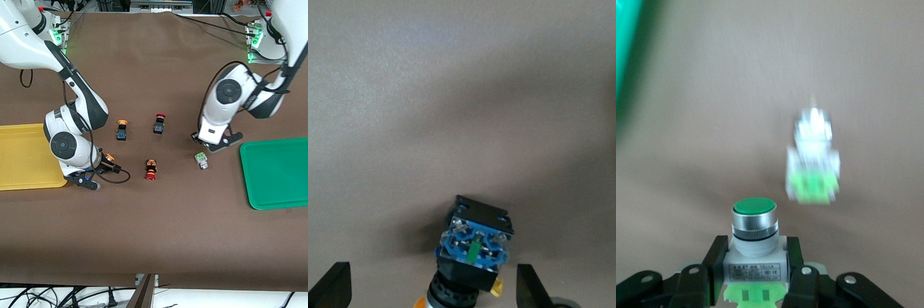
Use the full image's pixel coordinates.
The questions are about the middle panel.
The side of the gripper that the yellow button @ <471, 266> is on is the right.
